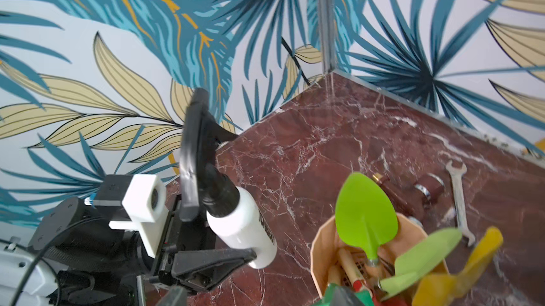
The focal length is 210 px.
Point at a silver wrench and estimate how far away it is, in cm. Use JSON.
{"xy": [455, 172], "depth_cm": 38.0}
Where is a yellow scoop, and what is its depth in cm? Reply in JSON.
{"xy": [440, 288], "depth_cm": 15.7}
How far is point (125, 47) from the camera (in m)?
0.453
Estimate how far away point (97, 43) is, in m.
0.429
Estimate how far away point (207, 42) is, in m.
0.520
